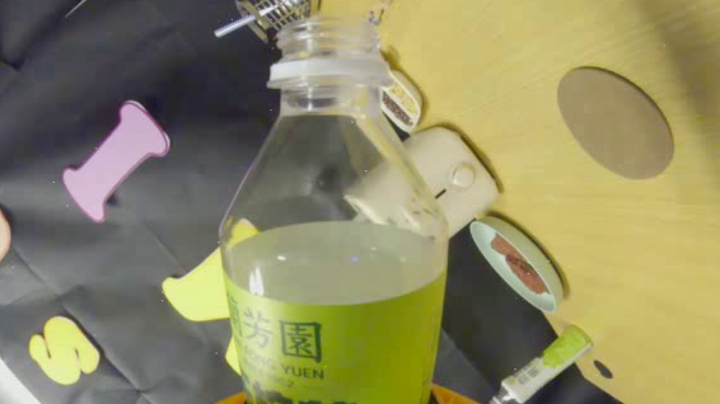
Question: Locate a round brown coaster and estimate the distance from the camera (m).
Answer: (615,122), 0.289 m

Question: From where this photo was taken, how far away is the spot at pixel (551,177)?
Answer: ~0.474 m.

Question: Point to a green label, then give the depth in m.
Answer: (335,316), 0.089 m

